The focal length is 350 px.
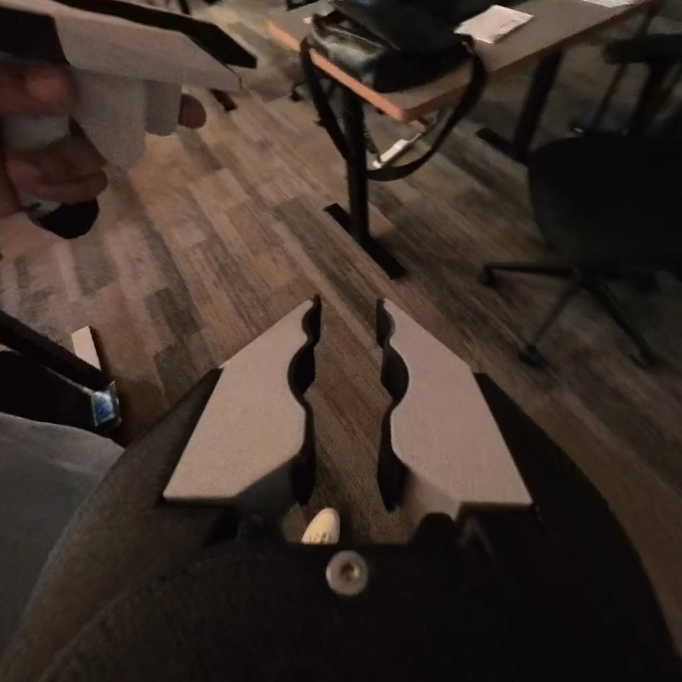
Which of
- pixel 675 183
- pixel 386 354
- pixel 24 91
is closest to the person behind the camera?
pixel 386 354

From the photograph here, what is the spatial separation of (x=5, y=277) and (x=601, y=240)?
252.6cm

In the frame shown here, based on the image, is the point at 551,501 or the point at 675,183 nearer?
the point at 551,501

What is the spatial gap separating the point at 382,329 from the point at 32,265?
2.34 metres

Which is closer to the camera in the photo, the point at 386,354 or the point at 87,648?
the point at 87,648

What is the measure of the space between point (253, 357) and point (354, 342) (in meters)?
1.33

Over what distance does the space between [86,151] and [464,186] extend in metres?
1.94

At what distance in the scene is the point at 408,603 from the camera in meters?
0.05

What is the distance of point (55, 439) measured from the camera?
57.7 centimetres

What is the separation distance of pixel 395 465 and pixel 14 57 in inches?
8.50

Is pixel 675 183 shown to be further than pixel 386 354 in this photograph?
Yes

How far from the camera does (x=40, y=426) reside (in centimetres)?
58.0

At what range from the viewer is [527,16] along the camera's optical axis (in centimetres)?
98.4

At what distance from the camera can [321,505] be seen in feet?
3.77

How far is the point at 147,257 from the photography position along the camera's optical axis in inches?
69.43

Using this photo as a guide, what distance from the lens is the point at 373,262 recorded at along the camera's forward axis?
1616 mm

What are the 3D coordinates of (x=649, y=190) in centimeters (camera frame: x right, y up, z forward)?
(89.9, 43.7, 97.8)

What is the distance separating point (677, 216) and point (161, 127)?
1.27 meters

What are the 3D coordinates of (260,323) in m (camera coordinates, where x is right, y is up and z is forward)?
(-0.342, 0.077, 1.512)

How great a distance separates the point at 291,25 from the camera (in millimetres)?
1121

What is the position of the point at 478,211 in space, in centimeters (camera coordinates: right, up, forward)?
(68.9, 64.7, 170.8)

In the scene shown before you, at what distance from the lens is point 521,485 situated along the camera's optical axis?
6.6cm

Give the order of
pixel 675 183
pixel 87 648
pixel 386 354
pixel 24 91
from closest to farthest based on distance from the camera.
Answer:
1. pixel 87 648
2. pixel 386 354
3. pixel 24 91
4. pixel 675 183
